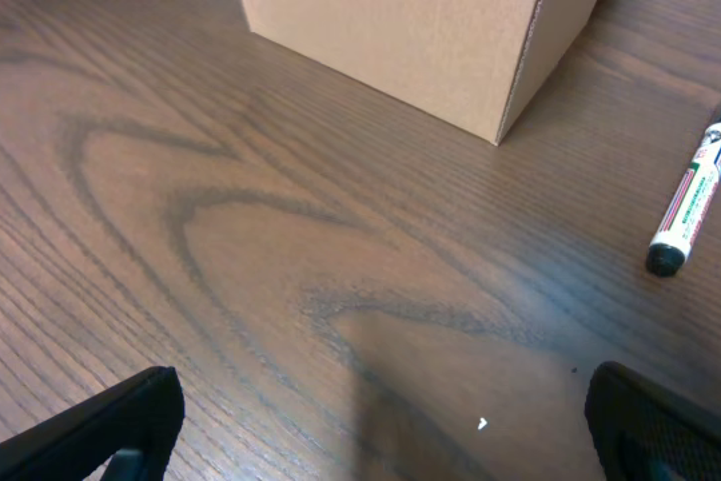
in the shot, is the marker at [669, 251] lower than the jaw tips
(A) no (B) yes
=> A
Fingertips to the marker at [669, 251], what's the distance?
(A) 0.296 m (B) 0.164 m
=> B
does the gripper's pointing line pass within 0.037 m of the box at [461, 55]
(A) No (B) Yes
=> A
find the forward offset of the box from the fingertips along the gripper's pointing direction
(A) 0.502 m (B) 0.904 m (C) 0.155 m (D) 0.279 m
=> C
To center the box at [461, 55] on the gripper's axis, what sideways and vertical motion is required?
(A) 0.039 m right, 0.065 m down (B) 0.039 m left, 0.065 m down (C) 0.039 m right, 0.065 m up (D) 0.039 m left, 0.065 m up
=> C
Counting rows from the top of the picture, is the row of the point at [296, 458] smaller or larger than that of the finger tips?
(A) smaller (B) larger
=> B
